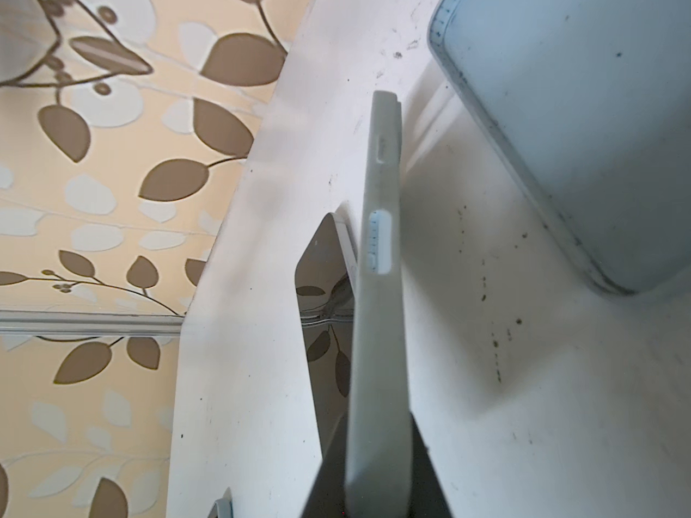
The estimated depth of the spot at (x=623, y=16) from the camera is 9.6 cm.
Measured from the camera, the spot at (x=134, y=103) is 47.3 cm away.
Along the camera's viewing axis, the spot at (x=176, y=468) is 67.2 cm out.
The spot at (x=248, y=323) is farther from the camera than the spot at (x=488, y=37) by 26.6 cm.
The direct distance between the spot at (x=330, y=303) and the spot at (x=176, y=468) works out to 60.3 cm.
